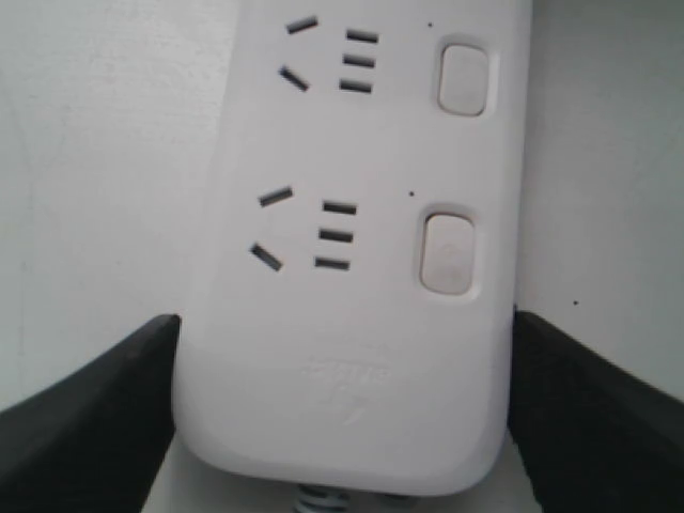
What's the horizontal offset of the power strip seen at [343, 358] from the tool tip in this view?
0.1 cm to the left.

distance camera the power strip
10.4 cm.

